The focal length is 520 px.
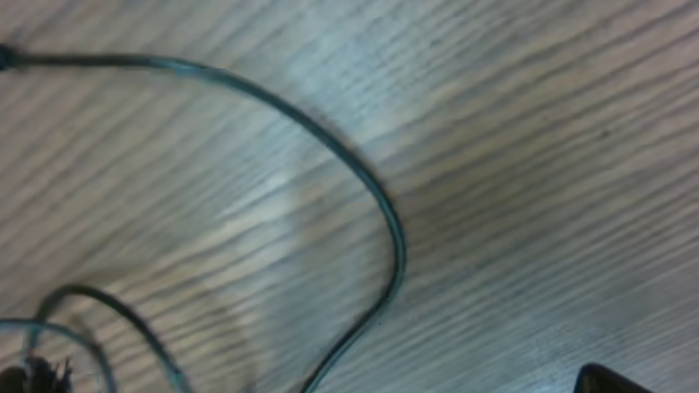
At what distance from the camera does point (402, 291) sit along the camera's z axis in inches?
8.95

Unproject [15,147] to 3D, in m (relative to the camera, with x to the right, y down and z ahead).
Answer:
(-0.157, -0.023, 0.233)

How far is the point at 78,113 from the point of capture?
0.749ft

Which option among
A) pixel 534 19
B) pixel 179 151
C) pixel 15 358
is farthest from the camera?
pixel 15 358

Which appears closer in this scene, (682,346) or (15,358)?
(682,346)

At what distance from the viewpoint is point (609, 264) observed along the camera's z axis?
218mm

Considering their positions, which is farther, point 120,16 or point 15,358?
point 15,358

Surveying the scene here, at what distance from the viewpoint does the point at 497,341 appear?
22.7 cm

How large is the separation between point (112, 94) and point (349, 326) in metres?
0.149

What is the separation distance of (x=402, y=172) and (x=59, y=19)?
0.545ft

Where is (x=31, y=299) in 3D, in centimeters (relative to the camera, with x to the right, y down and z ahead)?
(-15.6, 5.1, 24.4)

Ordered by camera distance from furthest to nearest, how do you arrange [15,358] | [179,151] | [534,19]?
[15,358] > [179,151] > [534,19]

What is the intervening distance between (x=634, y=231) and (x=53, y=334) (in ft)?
0.884

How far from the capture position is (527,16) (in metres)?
0.207

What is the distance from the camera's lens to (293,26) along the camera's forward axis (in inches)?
8.47

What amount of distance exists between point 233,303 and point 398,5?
0.148 meters

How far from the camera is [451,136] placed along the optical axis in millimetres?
216

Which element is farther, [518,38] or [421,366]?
[421,366]

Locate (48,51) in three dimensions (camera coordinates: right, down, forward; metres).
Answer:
(-0.136, -0.065, 0.226)

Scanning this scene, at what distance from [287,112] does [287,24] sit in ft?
0.119

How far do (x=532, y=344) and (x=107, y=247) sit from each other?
197 mm

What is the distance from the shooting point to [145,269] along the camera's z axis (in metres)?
0.237

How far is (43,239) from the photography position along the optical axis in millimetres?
239
